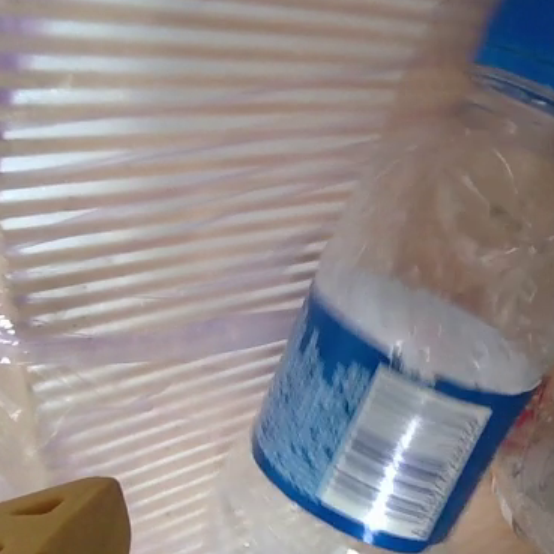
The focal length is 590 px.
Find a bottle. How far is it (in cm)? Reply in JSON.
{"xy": [443, 302], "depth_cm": 11.1}
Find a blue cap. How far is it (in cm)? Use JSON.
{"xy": [553, 36], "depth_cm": 11.1}
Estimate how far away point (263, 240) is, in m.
0.14
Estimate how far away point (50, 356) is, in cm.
12.0
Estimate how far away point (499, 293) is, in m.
0.11
